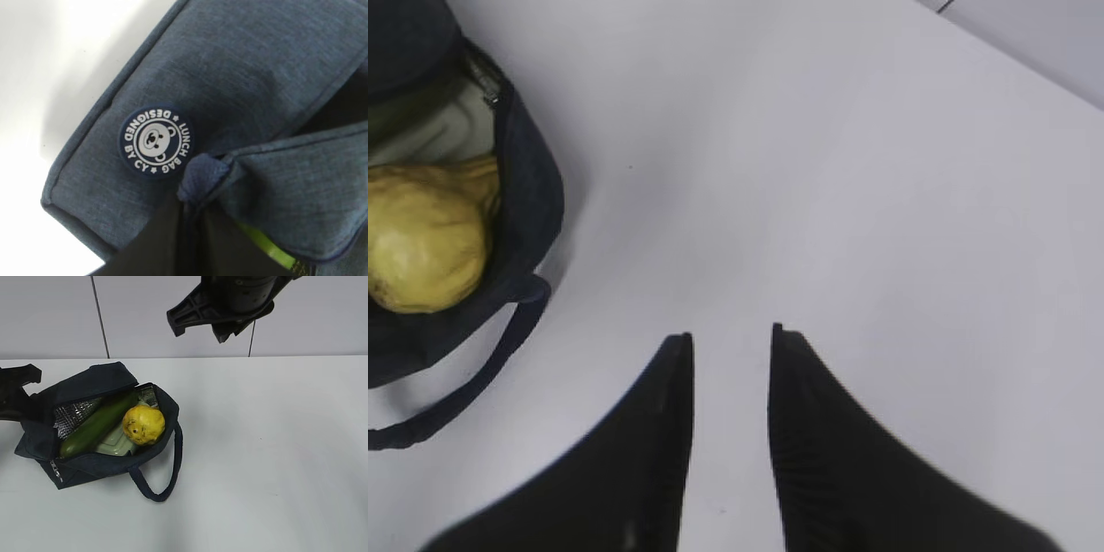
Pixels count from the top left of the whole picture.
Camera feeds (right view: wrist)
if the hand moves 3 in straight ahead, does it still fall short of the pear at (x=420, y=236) Yes.
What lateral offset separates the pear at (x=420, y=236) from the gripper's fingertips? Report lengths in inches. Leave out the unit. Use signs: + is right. -5.2
